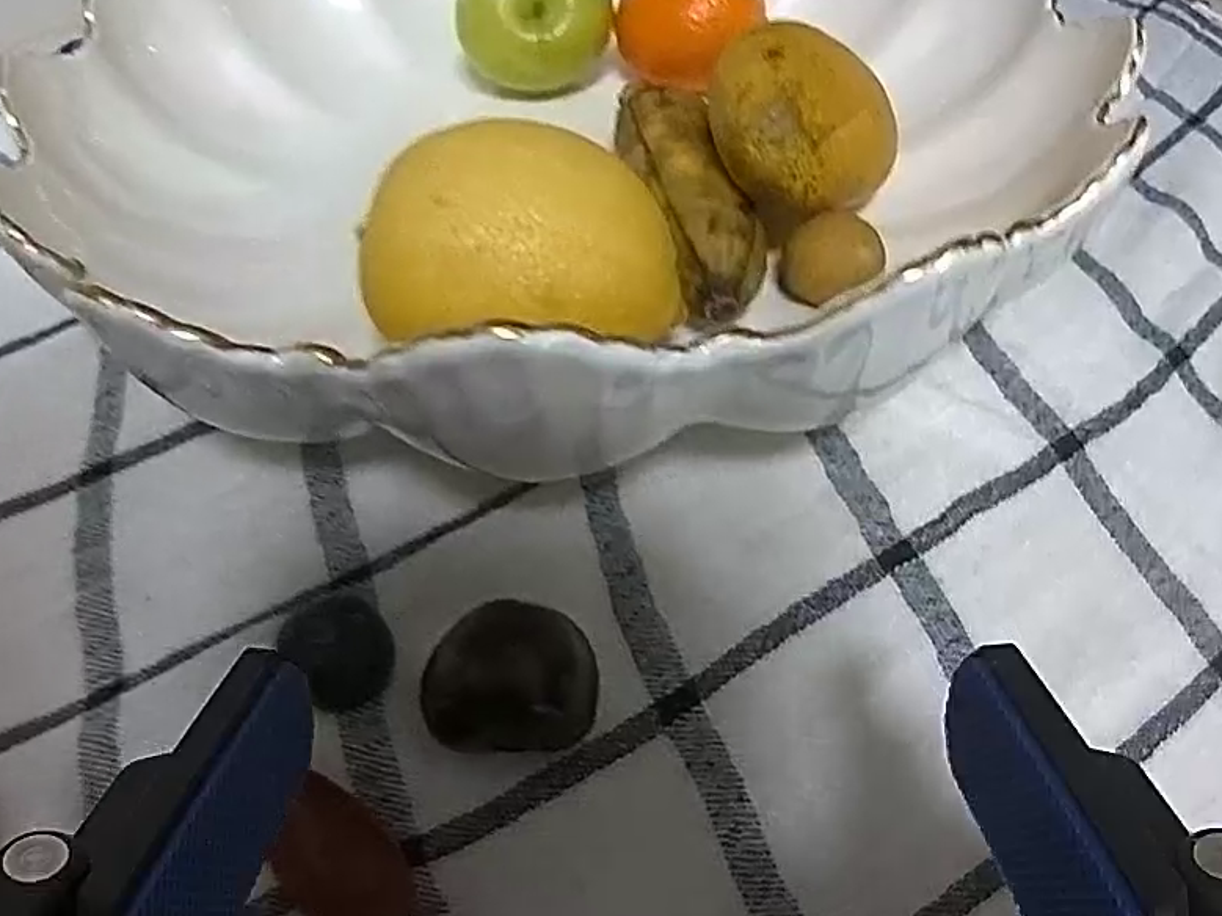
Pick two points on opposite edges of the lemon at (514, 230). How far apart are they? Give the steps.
Real span ≈ 5.9 cm
Opposite edges: (361, 230), (669, 230)
Span in the image = 669 - 361 = 308 px
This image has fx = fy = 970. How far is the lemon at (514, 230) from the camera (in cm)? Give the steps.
Distance = focal length * real span / span in the image = 970 * 5.9 / 308 = 18.6 cm
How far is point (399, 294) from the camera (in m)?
0.178
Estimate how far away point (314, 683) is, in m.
0.156
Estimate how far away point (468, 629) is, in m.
0.152
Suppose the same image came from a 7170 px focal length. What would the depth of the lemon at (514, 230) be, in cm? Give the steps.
Distance = focal length * real span / span in the image = 7170 * 5.9 / 308 = 137.3 cm
